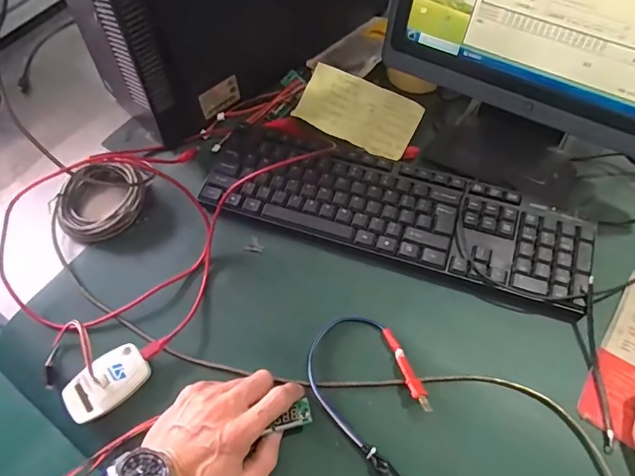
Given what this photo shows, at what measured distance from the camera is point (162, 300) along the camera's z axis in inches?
19.32

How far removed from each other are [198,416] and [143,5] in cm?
37.9

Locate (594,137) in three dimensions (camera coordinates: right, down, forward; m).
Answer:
(0.324, -0.118, 0.541)

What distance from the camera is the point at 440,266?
0.478 metres

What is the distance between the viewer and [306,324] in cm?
48.2

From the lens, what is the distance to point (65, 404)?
1.417 feet

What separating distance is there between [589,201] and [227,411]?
1.494 ft

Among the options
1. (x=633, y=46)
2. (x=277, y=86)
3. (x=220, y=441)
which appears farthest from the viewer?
(x=277, y=86)

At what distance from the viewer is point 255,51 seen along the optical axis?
575 millimetres

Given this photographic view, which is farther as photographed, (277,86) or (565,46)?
(277,86)

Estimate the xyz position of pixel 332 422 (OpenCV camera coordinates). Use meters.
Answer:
(0.014, 0.167, 0.420)

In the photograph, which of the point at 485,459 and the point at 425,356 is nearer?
the point at 485,459

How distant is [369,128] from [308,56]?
0.148 m

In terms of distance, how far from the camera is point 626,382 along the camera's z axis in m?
0.434

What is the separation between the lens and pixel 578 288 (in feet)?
1.501

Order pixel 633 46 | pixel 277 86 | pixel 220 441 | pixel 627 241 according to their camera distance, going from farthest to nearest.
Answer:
1. pixel 277 86
2. pixel 627 241
3. pixel 633 46
4. pixel 220 441

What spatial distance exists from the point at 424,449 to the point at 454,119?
384mm

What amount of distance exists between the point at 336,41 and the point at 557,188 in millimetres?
358

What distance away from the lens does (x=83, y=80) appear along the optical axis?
73.7cm

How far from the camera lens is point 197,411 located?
1.273 ft

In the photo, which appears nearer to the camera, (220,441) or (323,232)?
(220,441)

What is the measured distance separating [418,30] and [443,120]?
12.9 cm

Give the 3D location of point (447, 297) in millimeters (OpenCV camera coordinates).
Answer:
(132, 61, 468)
